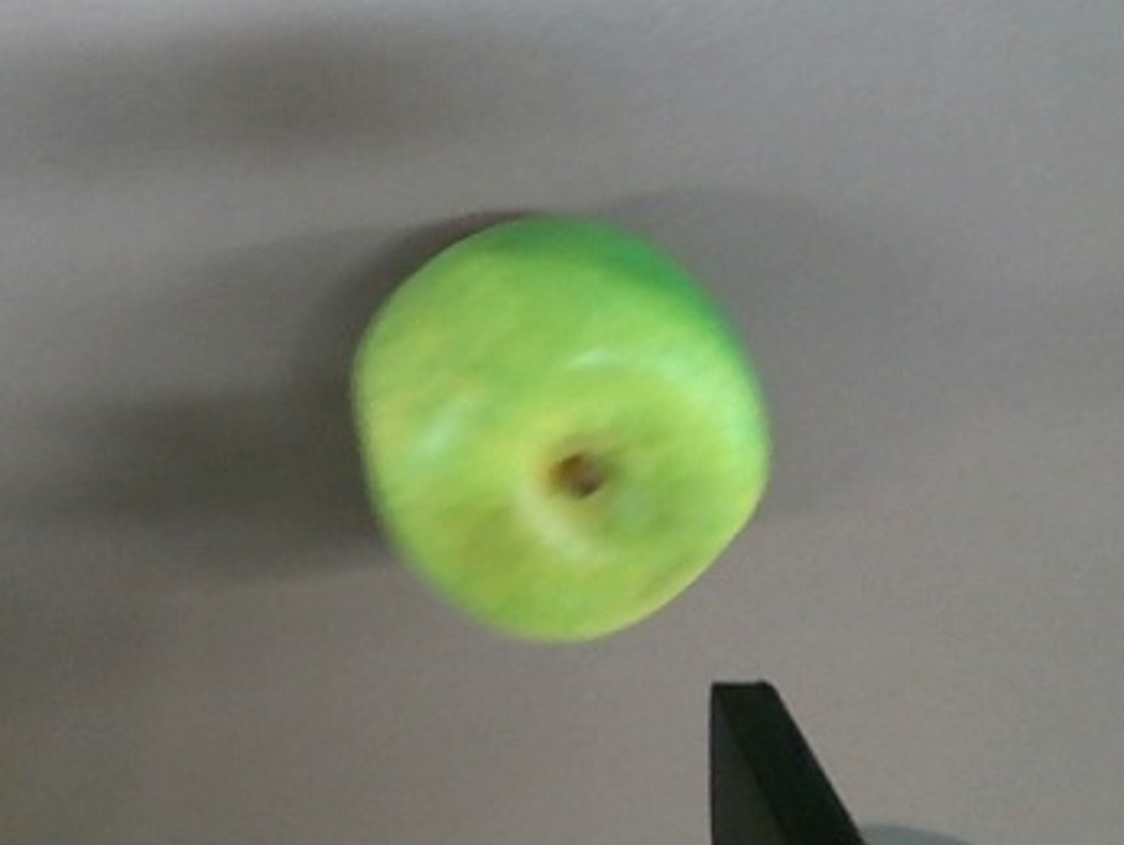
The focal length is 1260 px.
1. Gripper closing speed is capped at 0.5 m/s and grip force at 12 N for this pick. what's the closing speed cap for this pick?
0.5 m/s
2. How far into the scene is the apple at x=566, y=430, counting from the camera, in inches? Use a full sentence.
The distance between the lens and the apple at x=566, y=430 is 8.9 inches.
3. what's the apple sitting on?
a plain grey surface
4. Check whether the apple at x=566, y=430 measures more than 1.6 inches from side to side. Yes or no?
Yes
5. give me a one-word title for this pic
Apple
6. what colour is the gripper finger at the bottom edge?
The gripper finger is black.
